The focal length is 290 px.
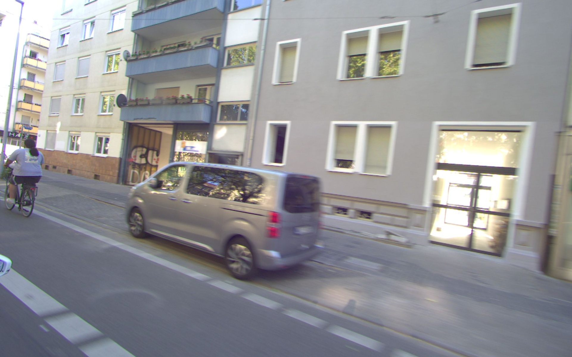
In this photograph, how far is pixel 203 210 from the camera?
18.0 feet

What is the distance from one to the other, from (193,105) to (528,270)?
14351 millimetres

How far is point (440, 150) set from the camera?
439 inches

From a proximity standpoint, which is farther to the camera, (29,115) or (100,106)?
(29,115)

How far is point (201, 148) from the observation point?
15.0 meters

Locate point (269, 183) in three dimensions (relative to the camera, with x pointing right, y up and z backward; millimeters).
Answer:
(-297, 51, -4829)

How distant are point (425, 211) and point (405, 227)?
79 centimetres

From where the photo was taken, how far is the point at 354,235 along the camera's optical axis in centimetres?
965

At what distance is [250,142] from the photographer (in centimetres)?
1312

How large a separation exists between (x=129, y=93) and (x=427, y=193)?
1818cm

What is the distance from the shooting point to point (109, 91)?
19843mm

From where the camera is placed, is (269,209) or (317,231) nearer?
(269,209)

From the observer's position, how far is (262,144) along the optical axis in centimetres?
1273

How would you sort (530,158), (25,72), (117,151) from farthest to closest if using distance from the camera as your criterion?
(25,72), (117,151), (530,158)

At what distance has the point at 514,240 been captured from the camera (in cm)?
817

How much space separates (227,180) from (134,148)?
53.3ft

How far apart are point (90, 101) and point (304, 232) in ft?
73.8

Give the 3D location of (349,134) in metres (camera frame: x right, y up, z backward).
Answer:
(2.36, 1.89, -11.13)

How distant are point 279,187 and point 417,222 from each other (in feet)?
21.1

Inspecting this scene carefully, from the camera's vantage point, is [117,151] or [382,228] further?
[117,151]

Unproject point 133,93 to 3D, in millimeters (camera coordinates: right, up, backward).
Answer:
(-9717, 5665, -18614)

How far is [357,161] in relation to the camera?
1056 cm

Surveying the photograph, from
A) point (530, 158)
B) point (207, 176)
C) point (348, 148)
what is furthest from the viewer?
point (348, 148)
